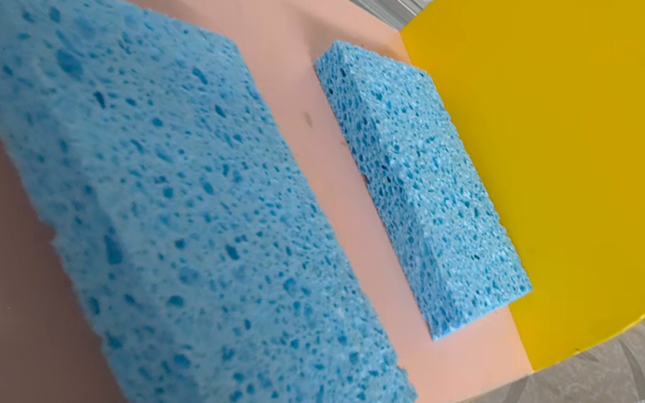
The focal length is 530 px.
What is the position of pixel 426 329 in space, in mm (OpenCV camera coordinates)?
(41, 46, 199)

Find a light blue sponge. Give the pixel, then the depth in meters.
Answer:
[186, 271], 0.104 meters

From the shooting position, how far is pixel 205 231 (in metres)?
0.112

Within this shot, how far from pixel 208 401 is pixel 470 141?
22.0 centimetres

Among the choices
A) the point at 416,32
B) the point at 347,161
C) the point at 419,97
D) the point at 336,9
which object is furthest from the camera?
the point at 416,32

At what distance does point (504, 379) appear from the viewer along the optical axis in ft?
0.726

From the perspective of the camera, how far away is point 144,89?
0.121 metres

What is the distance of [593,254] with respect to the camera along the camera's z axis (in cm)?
22.4

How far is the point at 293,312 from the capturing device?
118 mm

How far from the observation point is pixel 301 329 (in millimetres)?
117

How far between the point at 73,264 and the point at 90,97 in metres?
0.029

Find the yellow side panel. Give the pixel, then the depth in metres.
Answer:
(581, 130), 0.235 metres

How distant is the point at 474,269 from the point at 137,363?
5.88 inches

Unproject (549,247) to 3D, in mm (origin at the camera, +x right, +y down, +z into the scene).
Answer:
(110, 21, 240)

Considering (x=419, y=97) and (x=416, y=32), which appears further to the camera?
(x=416, y=32)

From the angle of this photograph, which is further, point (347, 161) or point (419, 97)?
point (419, 97)

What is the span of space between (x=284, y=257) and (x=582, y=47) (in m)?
0.194

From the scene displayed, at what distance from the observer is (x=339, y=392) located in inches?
4.56

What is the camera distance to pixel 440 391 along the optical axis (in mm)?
188
